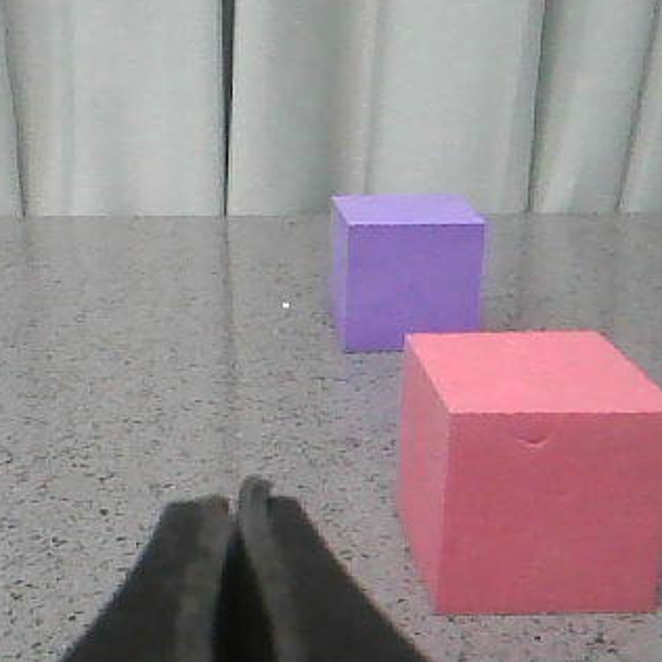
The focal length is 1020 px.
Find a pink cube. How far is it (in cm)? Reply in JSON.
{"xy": [537, 436], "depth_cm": 26.3}
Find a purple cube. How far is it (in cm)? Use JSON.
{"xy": [407, 250], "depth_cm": 45.3}
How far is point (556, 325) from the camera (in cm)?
50.4
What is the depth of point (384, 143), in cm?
71.1
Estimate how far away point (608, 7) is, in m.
0.676
